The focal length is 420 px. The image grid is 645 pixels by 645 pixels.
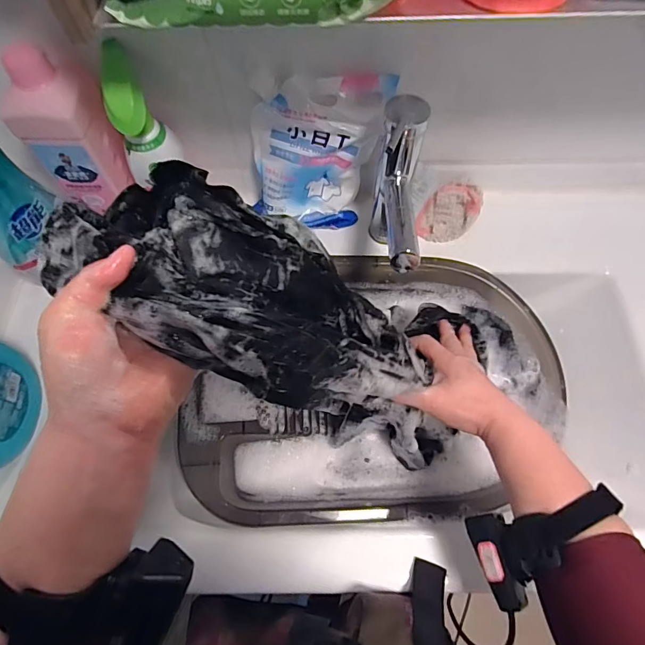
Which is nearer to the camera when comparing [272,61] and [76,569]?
[76,569]

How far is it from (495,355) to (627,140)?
0.339 meters

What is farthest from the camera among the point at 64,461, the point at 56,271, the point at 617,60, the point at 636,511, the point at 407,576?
the point at 617,60

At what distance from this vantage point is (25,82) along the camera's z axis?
414mm

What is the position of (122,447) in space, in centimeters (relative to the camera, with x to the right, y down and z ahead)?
(-11.2, 7.0, 23.5)

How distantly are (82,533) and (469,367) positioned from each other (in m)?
0.341

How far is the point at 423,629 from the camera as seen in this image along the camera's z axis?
0.368 metres

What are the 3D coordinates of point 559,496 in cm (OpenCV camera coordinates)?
(17.6, 13.0, 31.4)

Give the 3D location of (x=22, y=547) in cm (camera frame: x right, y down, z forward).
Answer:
(-15.6, 11.7, 21.9)

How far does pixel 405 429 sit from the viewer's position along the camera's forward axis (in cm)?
44.8

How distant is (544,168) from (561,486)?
48.0 cm

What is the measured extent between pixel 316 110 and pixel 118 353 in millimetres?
370

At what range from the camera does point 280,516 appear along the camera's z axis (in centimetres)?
45.9

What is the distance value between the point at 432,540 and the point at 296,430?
19.0cm

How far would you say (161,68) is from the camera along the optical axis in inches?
18.79

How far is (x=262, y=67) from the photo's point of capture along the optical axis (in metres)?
0.448

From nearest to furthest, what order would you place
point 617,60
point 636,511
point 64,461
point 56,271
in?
point 64,461 < point 56,271 < point 636,511 < point 617,60

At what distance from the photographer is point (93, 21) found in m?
0.315

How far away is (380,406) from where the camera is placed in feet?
1.431

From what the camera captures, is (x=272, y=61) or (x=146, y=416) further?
(x=272, y=61)

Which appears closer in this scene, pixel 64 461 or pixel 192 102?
pixel 64 461

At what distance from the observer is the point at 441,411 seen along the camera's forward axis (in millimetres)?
391

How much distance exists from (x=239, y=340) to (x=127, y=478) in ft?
0.329
